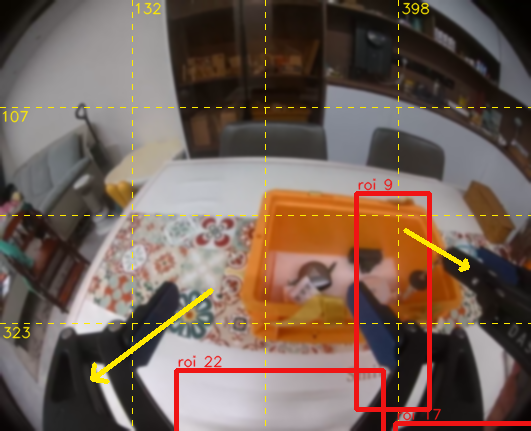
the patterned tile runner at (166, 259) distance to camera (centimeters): 40.6
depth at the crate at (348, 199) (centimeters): 29.9
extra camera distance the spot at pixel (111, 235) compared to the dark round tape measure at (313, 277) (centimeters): 13.2
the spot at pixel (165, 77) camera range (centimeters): 108.0
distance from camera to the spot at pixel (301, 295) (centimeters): 29.2
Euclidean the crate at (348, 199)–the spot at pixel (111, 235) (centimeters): 58.4
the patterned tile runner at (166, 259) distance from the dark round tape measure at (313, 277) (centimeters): 30.7
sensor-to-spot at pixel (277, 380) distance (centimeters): 24.3
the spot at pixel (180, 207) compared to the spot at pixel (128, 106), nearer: spot at pixel (180, 207)
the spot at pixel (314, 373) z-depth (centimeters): 24.7
